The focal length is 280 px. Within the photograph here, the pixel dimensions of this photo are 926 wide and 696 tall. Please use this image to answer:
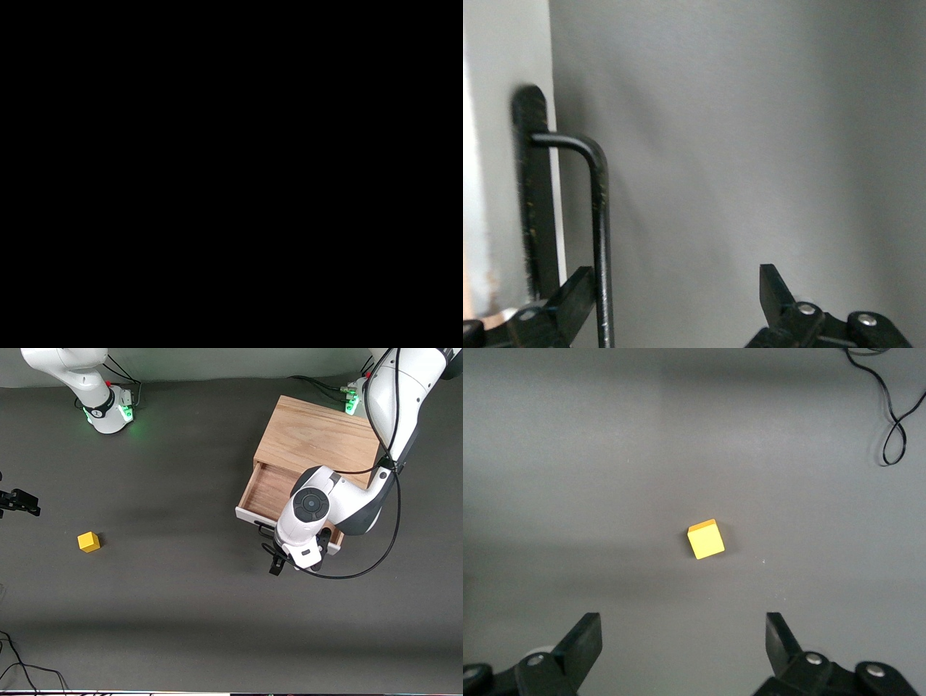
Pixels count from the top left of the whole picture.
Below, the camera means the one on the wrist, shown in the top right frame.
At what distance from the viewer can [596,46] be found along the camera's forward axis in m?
0.251

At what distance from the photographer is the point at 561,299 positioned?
0.117 metres

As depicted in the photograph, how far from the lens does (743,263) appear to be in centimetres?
31.2

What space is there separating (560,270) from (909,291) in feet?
1.288

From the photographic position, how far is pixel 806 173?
0.295 meters

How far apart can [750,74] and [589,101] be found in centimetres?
15.4

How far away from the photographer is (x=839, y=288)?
33.0 cm

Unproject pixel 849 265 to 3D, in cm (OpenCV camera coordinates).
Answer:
(17.7, 10.2, 32.4)

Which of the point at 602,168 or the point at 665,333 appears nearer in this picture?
the point at 602,168

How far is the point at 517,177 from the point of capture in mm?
131

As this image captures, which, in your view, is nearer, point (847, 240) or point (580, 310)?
point (580, 310)

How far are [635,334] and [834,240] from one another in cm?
25.1

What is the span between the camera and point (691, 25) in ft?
0.832

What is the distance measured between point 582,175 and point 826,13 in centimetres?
27.8

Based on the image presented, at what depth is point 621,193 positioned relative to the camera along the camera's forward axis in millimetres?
283

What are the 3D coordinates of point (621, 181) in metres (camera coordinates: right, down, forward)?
(-0.075, 0.004, 0.280)

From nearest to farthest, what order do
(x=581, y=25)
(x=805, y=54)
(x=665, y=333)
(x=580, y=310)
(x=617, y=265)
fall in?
(x=580, y=310), (x=581, y=25), (x=805, y=54), (x=617, y=265), (x=665, y=333)
